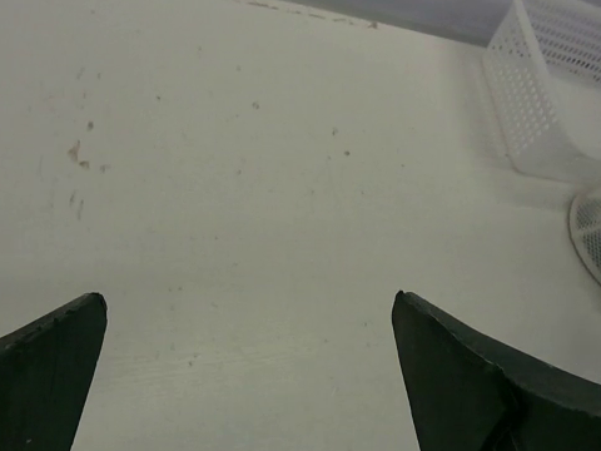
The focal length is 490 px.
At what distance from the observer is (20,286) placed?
0.334 metres

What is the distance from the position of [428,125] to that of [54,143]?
41.3 centimetres

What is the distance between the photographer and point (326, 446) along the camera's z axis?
15.04 inches

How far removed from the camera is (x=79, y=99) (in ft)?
1.346

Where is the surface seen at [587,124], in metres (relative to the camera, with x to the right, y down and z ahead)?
(0.436, -0.153, 0.748)

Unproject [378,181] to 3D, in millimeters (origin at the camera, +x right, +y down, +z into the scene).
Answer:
(82, -47, 520)

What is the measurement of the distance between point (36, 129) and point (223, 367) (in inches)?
9.53

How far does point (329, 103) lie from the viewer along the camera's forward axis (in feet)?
1.758

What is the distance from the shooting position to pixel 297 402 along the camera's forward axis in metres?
0.386

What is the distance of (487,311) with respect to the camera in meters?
0.511

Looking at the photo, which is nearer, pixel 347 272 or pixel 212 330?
pixel 212 330

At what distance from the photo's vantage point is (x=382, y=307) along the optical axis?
1.499 feet

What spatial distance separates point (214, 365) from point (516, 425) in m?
0.317

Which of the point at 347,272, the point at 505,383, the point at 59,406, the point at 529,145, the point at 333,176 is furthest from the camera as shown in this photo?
the point at 529,145

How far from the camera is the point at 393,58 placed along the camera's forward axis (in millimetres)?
615

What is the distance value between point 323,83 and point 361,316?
10.35 inches

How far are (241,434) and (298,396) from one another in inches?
2.17

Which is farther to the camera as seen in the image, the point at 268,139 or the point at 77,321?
the point at 268,139

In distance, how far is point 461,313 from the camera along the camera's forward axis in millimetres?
495

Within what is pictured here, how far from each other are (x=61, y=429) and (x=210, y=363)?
26.2 cm

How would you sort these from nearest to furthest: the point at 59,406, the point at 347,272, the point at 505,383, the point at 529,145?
the point at 505,383, the point at 59,406, the point at 347,272, the point at 529,145

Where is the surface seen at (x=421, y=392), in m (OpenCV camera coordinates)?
(0.031, 0.042, 0.125)

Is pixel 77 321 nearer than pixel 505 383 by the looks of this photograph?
No
